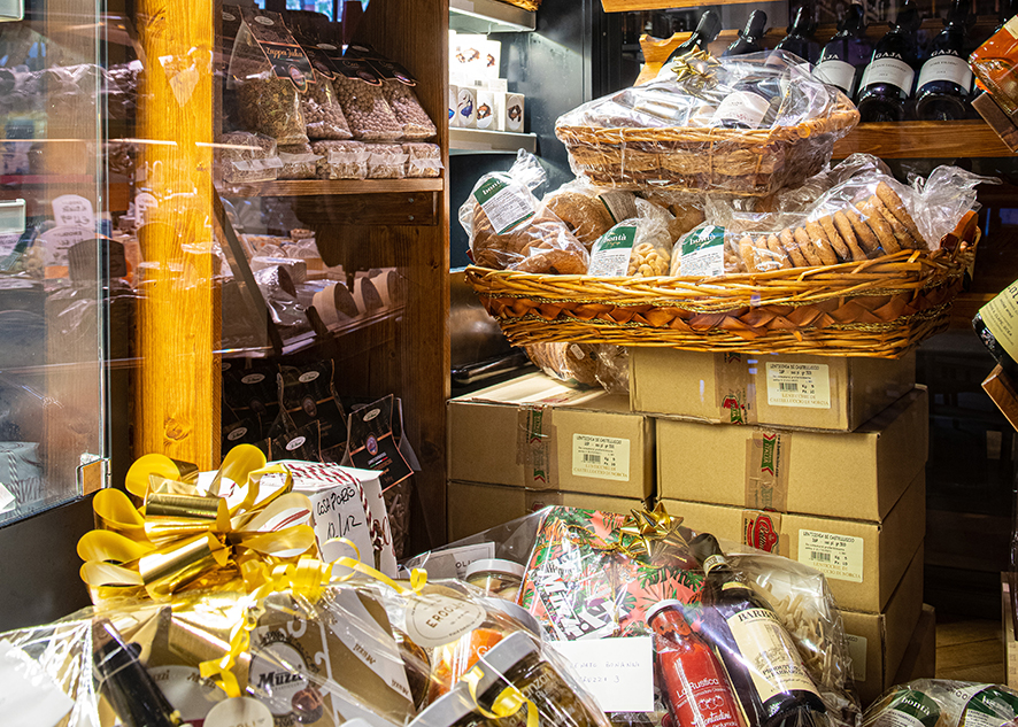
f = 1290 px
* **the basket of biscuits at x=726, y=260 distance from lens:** 5.7ft
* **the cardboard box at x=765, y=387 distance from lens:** 5.9ft
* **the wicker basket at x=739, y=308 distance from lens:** 5.6ft
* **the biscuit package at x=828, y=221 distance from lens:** 5.6ft
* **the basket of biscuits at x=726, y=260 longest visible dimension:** 2.2ft
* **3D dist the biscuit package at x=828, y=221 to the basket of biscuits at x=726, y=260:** 0.5ft
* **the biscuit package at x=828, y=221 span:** 1.4ft
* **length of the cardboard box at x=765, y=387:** 1.3ft
